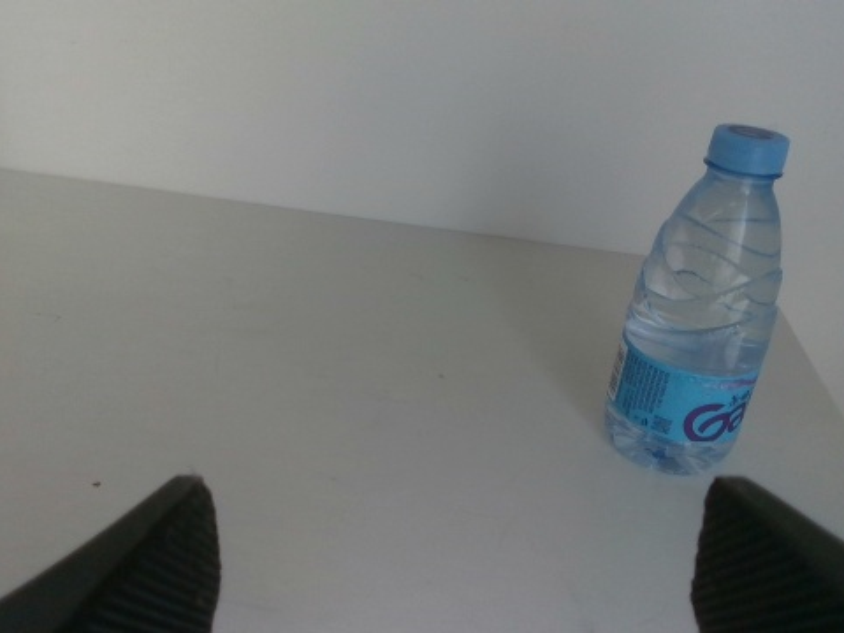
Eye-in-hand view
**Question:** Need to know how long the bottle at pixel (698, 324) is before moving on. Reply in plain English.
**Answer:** I'd put the bottle at pixel (698, 324) at 16.1 centimeters.

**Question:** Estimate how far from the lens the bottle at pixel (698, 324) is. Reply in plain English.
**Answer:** Estimated at 34.8 centimeters.

